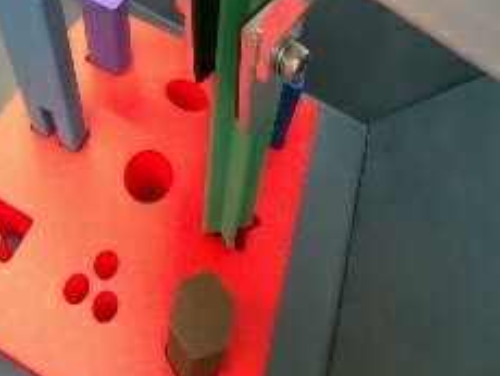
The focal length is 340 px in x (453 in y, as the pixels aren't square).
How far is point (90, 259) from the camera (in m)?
0.216
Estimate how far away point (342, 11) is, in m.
0.329
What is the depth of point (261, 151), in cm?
20.3
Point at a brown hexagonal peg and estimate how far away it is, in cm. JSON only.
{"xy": [201, 327], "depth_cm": 15.5}
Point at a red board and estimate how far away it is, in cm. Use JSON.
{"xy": [70, 207], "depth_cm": 23.0}
